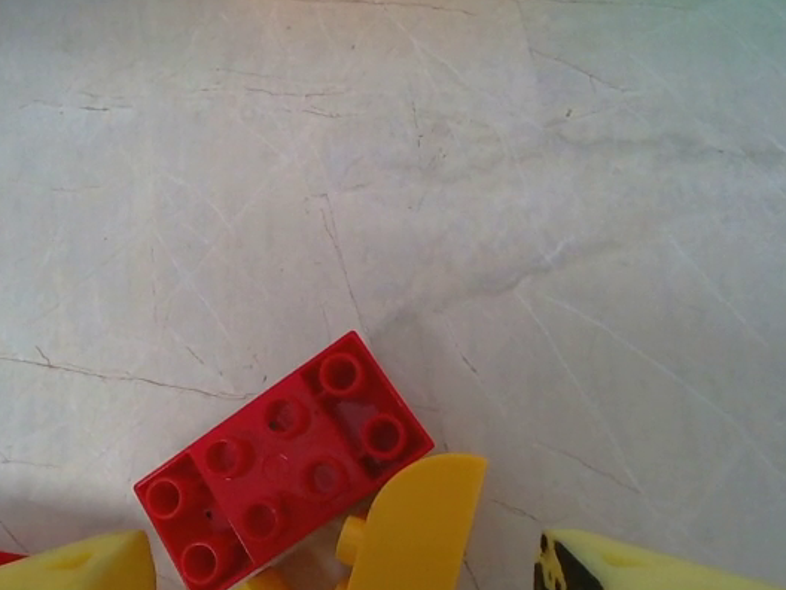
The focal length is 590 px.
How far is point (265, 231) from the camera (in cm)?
16.2
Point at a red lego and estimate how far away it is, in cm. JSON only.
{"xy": [329, 434], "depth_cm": 12.9}
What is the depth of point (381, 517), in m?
0.112
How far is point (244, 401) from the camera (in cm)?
15.4
